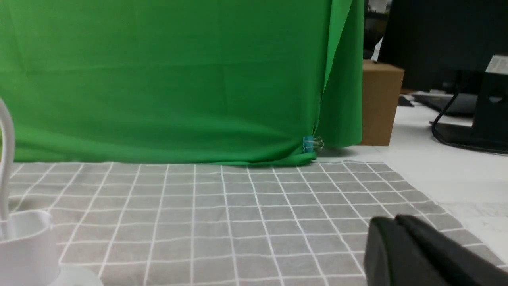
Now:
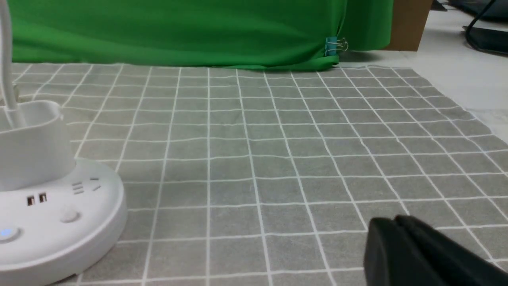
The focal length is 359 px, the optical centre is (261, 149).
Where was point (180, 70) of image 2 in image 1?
[167, 167]
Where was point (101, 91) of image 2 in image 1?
[89, 191]
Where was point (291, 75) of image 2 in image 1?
[273, 170]
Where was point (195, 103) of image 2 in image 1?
[181, 200]
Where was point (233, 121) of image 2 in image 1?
[217, 218]
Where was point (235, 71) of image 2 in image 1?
[220, 167]
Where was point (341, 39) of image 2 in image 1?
[317, 137]
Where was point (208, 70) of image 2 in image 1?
[194, 166]
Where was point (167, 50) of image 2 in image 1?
[156, 149]
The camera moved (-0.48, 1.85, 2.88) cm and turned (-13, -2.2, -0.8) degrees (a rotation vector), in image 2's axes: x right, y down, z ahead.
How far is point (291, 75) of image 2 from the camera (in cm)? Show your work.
Same point in image 1: (273, 170)
Lens distortion: small
With the camera's turn undone = (273, 170) rotated by (13, 2.2, 0.8) degrees = (287, 88)
Parallax in y = 88 - 75 = 13 px
Pixels from centre = 88 - 149 = -61 px
Depth = (focal length * move down - pixels from centre * move ahead) / parallax = (359 * 1.85 - (-61) * 2.88) / 13 = (664.15 - (-175.68)) / 13 = 839.83 / 13 = 64.6 cm
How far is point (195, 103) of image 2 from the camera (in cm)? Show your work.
Same point in image 1: (181, 200)
Lens distortion: small
With the camera's turn undone = (181, 200) rotated by (13, 2.2, 0.8) degrees = (196, 117)
Parallax in y = 117 - 103 = 14 px
Pixels from centre = 117 - 149 = -32 px
Depth = (focal length * move down - pixels from centre * move ahead) / parallax = (359 * 1.85 - (-32) * 2.88) / 14 = (664.15 - (-92.16)) / 14 = 756.31 / 14 = 54.0 cm
